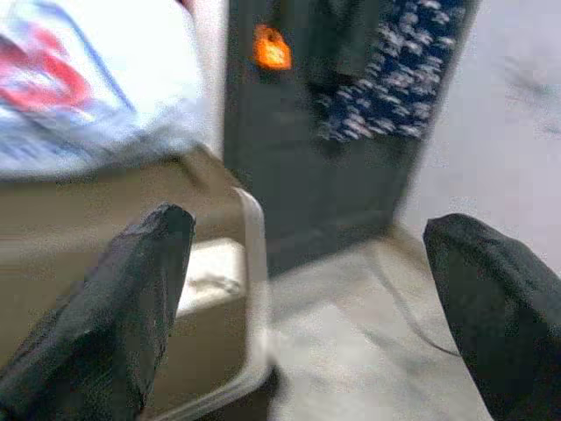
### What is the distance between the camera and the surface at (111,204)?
31.4cm

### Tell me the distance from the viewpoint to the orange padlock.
75.8cm

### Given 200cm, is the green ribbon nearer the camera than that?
no green ribbon in view

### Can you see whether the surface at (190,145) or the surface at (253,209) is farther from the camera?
the surface at (190,145)

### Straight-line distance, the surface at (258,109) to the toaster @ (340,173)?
not in frame

